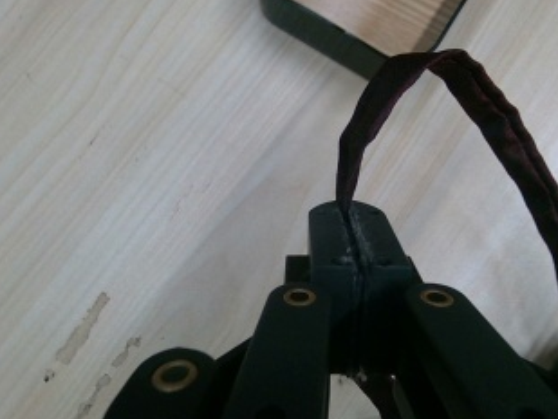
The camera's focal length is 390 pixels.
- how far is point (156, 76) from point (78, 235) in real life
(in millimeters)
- Around 90 mm
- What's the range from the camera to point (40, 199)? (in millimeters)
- Around 207 mm
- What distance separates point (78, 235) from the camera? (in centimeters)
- Around 20.3 cm
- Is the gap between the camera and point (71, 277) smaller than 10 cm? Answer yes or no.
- No
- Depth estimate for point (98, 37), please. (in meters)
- Around 0.214 m
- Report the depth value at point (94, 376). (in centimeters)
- Around 19.4 cm
